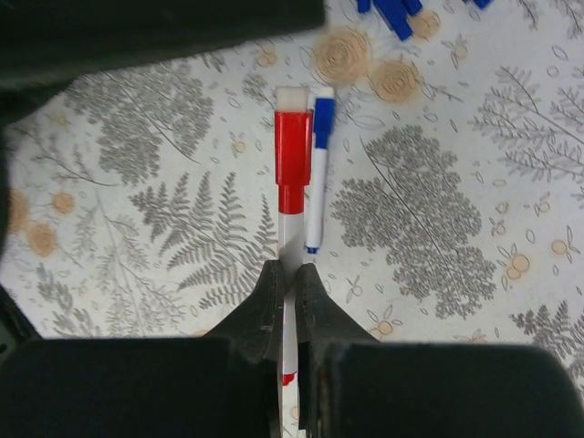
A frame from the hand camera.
**The red cap at 292,122, length end to end? Roughly is fine.**
about 33 millimetres

**Of the red cap at 292,122 and the white pen at 324,100, which one is farther from the camera?**
the white pen

**What's the minimum gripper opening that fits around the red cap at 292,122? Roughly is fine.**
about 11 millimetres

